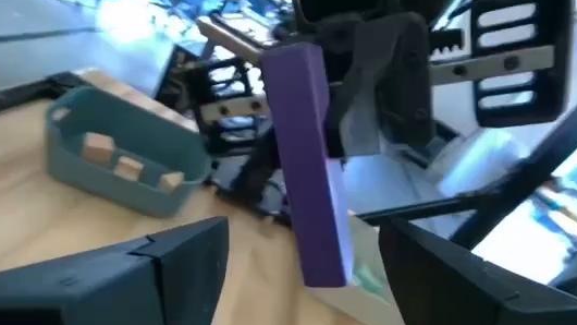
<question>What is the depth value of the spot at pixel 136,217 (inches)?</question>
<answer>17.6</answer>
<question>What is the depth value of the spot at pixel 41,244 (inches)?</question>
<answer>13.6</answer>
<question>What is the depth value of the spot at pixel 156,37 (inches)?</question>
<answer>154.3</answer>
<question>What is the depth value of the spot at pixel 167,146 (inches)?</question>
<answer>21.2</answer>
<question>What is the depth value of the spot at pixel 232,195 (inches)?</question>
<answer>22.9</answer>
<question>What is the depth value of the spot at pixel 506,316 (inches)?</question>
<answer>2.2</answer>
